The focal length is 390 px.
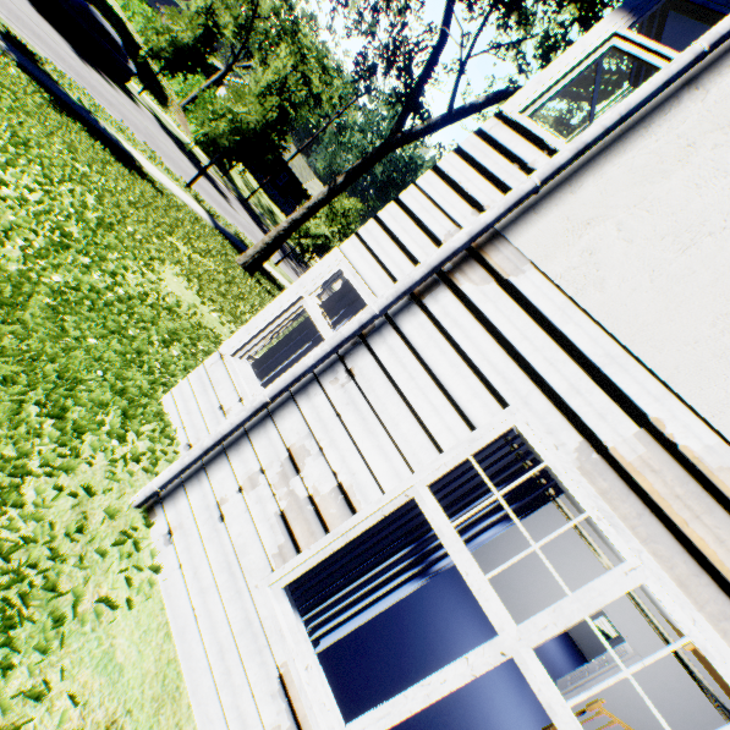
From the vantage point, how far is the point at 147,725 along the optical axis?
222 centimetres

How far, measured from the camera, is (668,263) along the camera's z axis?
2226 mm

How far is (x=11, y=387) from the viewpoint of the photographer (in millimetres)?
2900

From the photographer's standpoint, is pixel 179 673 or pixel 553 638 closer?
pixel 179 673

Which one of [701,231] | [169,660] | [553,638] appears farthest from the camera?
[553,638]

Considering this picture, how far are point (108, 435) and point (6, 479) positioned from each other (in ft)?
2.60

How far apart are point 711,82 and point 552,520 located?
10503 mm

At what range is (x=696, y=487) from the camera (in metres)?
1.89

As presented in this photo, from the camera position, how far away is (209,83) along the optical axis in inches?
1267

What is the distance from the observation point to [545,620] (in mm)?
1948

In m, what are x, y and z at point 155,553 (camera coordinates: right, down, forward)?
(-1.60, 1.44, 2.94)

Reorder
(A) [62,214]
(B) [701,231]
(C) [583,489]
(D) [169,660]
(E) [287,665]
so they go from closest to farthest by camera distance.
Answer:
(C) [583,489] < (B) [701,231] < (E) [287,665] < (D) [169,660] < (A) [62,214]

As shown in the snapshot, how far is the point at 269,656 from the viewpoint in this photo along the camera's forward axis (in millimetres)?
2427

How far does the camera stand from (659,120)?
2482 mm

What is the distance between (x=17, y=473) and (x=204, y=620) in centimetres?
155

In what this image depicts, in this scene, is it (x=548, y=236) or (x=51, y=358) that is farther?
(x=51, y=358)

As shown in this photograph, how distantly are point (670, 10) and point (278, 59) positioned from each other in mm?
17434

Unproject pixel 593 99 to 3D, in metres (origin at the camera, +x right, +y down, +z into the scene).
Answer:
(2.29, -2.66, 4.02)

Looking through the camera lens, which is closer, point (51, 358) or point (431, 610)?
point (51, 358)

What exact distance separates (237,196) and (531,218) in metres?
32.8

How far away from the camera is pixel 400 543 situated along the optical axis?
257 cm

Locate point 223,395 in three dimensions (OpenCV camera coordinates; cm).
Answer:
(-142, 31, 390)

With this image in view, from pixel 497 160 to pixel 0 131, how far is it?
7.62m
